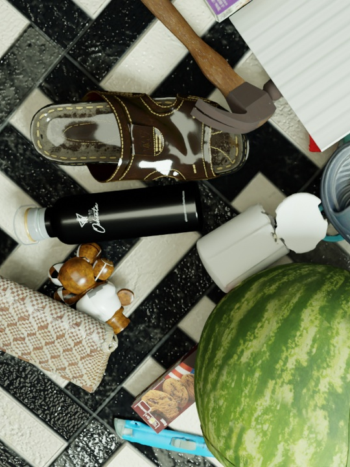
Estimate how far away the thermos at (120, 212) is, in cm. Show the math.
Opposite edges: (13, 227), (201, 205)
Actual span parallel to the image plane ≈ 23.3 cm
Span in pixels = √((201 - 13)² + (227 - 205)²) = 189 px
Focal length ≈ 590 px
Depth = focal length × actual span / span in pixels = 590 × 23.3 / 189 = 72.7 cm
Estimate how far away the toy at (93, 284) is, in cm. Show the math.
Opposite edges: (68, 259), (121, 331)
Actual span parallel to the image plane ≈ 11.3 cm
Span in pixels = √((121 - 68)² + (331 - 259)²) = 89 px
Depth = focal length × actual span / span in pixels = 590 × 11.3 / 89 = 74.9 cm
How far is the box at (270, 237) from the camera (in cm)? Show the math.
Opposite edges: (201, 261), (320, 201)
Actual span parallel to the image plane ≈ 16.4 cm
Span in pixels = √((320 - 201)² + (261 - 201)²) = 133 px
Depth = focal length × actual span / span in pixels = 590 × 16.4 / 133 = 72.8 cm
